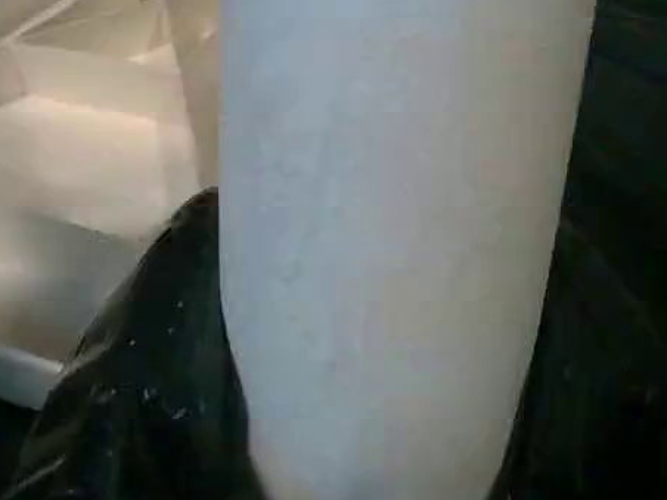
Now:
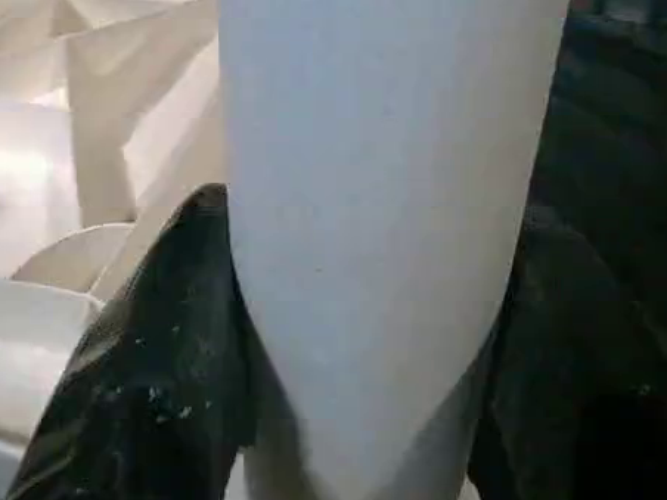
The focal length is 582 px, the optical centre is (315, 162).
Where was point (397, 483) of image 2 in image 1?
out of view
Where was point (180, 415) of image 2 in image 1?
on the gripper
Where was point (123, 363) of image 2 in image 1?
on the gripper
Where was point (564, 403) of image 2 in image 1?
on the gripper
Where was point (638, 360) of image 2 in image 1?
on the gripper
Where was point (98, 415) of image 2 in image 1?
on the gripper
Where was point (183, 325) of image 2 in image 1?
on the gripper
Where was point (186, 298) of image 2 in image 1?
on the gripper
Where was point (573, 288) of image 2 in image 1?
on the gripper
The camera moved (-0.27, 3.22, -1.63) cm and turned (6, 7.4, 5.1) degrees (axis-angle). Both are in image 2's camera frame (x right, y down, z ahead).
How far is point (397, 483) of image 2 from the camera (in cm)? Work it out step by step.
In image 1: out of view, so can't triangulate
Depth by eye ≈ 8.4 cm
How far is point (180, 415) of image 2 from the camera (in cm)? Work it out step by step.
In image 1: it moves with the camera, so can't triangulate
Depth by eye ≈ 5.9 cm
